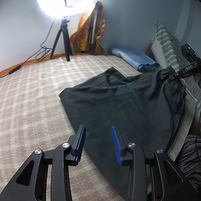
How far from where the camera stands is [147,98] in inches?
9.91

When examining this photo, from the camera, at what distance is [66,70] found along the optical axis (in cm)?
32.3

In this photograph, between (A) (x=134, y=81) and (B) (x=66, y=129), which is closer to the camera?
(B) (x=66, y=129)

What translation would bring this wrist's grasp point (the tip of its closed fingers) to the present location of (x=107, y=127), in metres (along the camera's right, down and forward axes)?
(0.016, 0.017, 0.057)

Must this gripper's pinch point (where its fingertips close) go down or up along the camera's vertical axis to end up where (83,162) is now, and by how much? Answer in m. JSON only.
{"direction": "down", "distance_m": 0.070}

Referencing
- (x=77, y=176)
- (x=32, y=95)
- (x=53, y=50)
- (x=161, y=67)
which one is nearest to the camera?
(x=77, y=176)

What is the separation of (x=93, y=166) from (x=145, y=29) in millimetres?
931

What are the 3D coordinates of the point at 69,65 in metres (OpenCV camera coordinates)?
(-0.123, -0.143, 0.353)

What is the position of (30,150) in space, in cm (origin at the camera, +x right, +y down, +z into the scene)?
(-13.0, 9.3, 12.4)

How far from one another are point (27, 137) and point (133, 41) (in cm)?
84.7

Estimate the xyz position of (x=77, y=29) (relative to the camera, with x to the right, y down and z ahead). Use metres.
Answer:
(-0.116, -0.363, 0.377)

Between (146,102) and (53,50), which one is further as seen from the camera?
(53,50)

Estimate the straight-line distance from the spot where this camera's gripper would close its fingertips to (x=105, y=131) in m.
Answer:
0.057

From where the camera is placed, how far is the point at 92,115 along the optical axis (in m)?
0.199

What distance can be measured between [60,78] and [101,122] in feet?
0.647

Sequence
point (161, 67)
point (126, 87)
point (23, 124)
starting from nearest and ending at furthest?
point (23, 124)
point (126, 87)
point (161, 67)

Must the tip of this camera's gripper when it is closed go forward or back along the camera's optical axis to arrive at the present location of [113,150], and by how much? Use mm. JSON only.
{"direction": "forward", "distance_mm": 24}

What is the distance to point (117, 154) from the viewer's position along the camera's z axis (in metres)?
0.074

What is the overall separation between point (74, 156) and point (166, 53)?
933 millimetres

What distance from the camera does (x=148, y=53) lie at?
0.793 metres

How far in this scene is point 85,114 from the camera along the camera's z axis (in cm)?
19.9

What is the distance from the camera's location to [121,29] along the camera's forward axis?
0.510 metres

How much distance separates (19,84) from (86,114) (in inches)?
10.19

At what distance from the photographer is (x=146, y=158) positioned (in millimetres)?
61

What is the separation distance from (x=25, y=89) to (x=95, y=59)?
1.131 ft

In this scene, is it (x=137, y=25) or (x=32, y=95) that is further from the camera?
(x=137, y=25)

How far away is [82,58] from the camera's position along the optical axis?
42.8 centimetres
